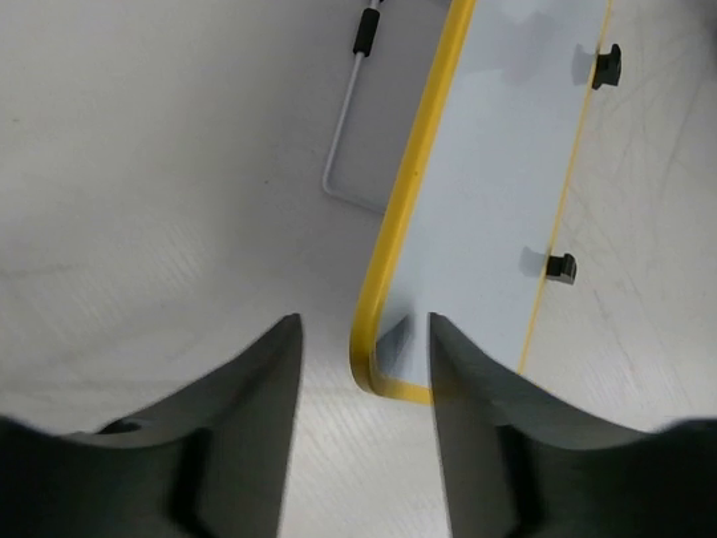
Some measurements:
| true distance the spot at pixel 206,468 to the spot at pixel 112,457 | 20 mm |
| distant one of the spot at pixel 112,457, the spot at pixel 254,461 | the spot at pixel 254,461 |
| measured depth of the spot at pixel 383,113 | 308 mm |
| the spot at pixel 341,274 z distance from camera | 295 mm |
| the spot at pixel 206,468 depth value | 62 mm |
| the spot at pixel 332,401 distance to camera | 290 mm |
